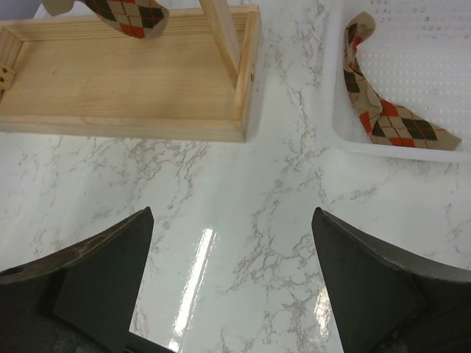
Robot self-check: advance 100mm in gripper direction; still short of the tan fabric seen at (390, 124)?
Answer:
yes
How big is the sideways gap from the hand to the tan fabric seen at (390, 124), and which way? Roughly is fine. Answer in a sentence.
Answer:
The left/right displacement of the tan fabric seen at (390, 124) relative to the tool tip is 0.24m right.
